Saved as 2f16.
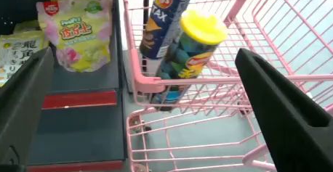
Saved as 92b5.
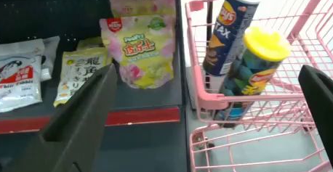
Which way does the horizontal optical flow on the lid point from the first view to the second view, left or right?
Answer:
right
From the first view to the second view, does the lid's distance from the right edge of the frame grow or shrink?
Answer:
shrink
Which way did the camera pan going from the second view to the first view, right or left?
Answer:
right
